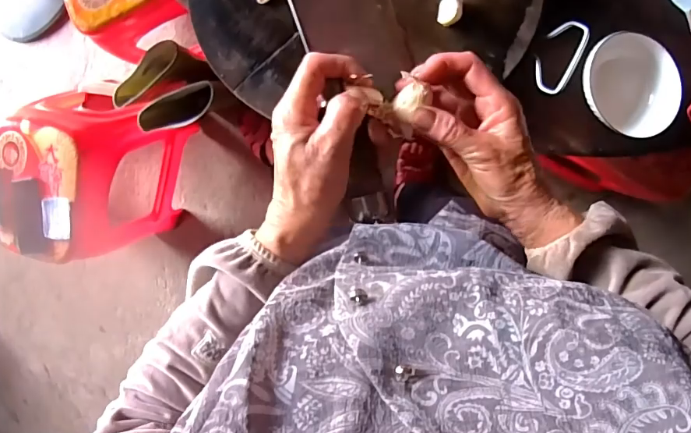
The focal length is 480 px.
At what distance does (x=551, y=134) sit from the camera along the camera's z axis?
0.513 meters

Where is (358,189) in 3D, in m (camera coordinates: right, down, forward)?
(0.009, -0.020, 0.349)

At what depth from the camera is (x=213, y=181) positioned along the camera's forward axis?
51.13 inches

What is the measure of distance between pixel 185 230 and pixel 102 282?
1.217 ft

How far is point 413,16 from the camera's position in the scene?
0.473 meters

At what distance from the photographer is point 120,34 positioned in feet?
2.821

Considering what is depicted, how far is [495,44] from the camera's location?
1.544 ft

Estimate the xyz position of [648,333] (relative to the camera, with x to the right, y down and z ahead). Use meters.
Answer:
(0.155, 0.055, 0.206)

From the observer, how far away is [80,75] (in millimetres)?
1229

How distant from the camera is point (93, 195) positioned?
899 mm

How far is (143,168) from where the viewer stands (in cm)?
130.4

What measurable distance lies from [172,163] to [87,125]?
1.051 feet

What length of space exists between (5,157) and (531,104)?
972 millimetres

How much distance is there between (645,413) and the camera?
6.86 inches

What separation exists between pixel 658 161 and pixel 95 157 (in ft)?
3.563

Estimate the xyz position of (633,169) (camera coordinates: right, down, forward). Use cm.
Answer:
(53.3, -11.1, 78.9)

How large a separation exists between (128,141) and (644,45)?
91.6cm
